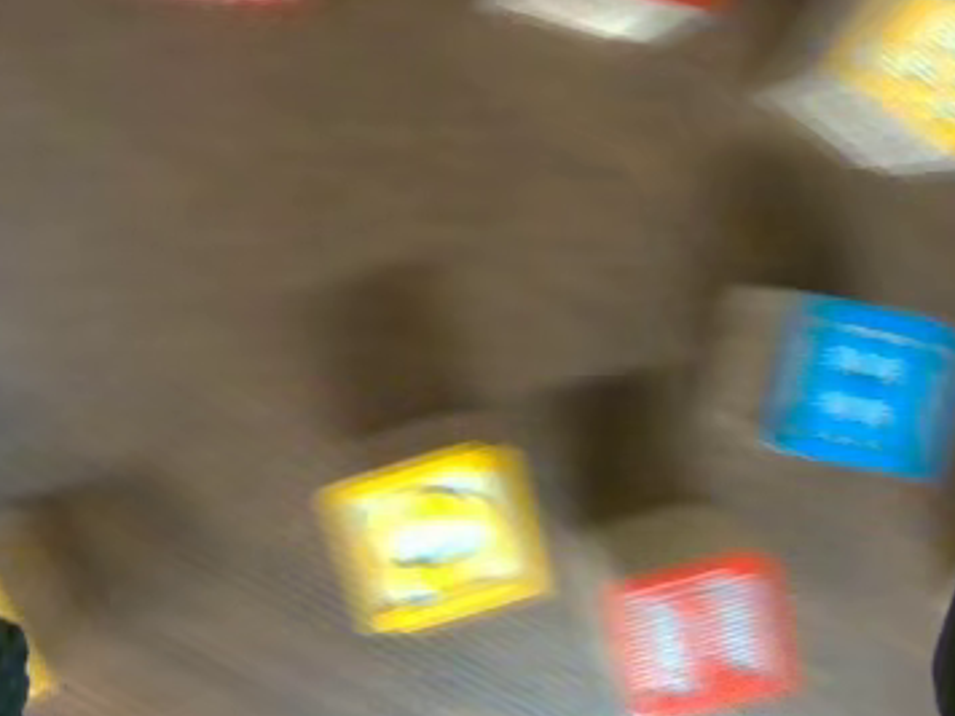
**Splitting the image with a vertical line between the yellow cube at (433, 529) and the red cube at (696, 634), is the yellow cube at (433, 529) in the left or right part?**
Left.

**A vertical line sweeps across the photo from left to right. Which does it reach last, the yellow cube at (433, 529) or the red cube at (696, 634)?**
The red cube.

